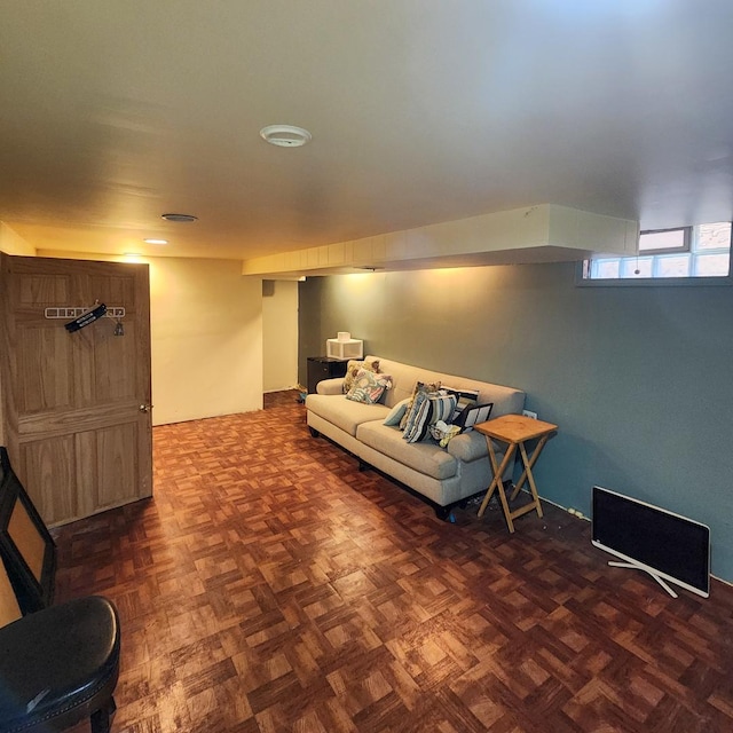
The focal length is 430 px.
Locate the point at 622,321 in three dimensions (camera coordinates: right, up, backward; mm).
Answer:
(1769, 313, -2988)

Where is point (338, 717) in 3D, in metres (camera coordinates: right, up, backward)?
(-0.11, -1.40, -1.72)

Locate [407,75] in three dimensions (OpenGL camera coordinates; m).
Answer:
(0.09, 0.62, -0.93)

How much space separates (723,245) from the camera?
2.59 metres

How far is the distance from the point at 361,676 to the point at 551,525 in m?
1.94

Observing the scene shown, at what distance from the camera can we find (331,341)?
585 centimetres

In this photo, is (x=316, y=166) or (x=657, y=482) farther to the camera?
(x=657, y=482)

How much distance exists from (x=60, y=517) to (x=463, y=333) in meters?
3.56

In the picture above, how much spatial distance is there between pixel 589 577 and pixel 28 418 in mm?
3730

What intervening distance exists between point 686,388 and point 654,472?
0.60 m

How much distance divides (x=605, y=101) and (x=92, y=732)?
262 cm

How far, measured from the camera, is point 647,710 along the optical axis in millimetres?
1782

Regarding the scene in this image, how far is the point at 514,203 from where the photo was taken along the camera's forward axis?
2.09m

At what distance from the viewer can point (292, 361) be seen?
7527 mm

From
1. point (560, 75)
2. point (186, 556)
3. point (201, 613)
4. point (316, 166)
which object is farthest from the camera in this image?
point (186, 556)

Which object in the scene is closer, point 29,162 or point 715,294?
point 29,162

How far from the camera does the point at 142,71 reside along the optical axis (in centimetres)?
93

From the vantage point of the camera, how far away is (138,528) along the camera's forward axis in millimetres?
3045

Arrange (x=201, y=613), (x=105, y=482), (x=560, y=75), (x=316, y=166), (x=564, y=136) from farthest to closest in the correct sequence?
(x=105, y=482) > (x=201, y=613) > (x=316, y=166) > (x=564, y=136) > (x=560, y=75)

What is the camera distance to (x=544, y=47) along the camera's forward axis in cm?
82

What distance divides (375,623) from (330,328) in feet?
15.5

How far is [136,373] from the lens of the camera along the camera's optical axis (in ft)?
11.0
